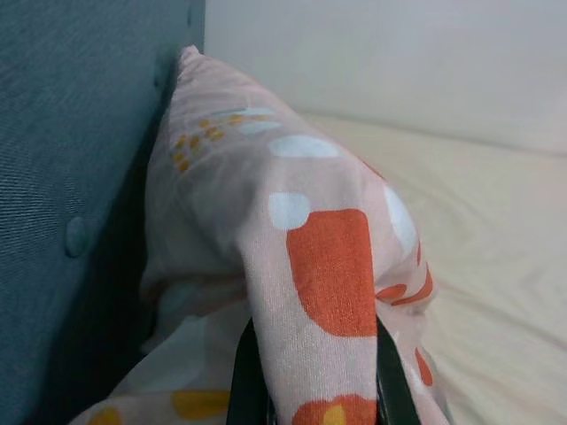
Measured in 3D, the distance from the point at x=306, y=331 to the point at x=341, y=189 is 4.0 centimeters.
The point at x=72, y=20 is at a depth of 18.8 centimeters.
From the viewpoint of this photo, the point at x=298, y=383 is 6.3 centimeters away.
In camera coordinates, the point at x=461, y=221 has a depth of 69.2 centimeters.
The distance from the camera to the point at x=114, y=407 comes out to 10.1 centimeters.
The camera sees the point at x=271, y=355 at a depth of 6.6 centimeters.
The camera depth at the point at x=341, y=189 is 9.4 centimeters.
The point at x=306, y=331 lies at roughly 6.7 centimeters from the camera.
